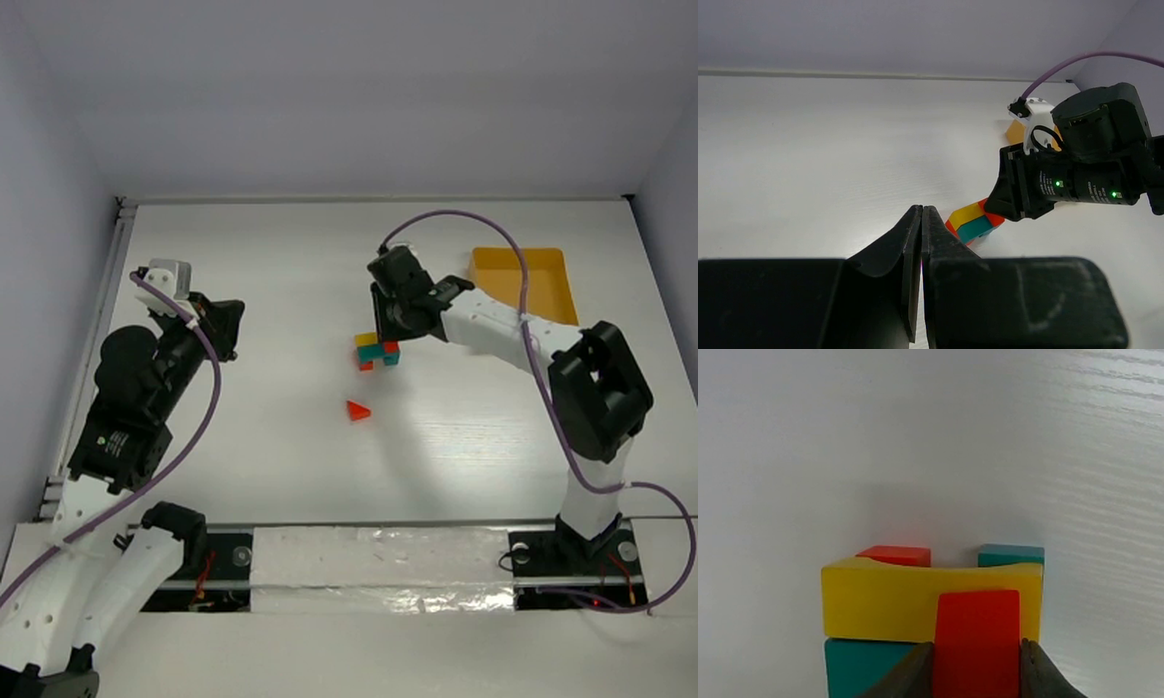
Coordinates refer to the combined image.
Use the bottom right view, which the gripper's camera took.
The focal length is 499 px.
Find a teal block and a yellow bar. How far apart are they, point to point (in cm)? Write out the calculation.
Teal block: pixel (1010, 554), depth ≈ 18.8 cm
Yellow bar: pixel (881, 600), depth ≈ 16.9 cm
Gap across the image ≈ 4.7 cm
Depth gap = 18.8 − 16.9 = 1.9 cm
Total distance = √(gap across the image² + depth gap²) = √(4.7² + 1.9²) = 5.1 cm
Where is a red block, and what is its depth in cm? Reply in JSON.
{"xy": [980, 635], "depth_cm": 15.3}
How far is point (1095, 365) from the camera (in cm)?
19.0
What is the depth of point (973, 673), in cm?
14.7
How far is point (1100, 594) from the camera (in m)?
0.211
